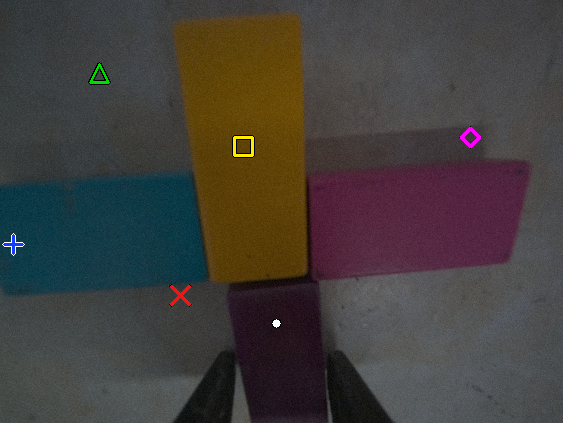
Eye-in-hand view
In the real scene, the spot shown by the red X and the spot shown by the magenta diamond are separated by 105 millimeters, point to point.
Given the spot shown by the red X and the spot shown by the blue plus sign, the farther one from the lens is the spot shown by the red X.
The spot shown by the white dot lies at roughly 71 millimeters from the camera.
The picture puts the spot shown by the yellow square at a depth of 57 millimeters.
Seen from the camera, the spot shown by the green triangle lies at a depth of 63 millimeters.
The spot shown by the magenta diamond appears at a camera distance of 74 millimeters.
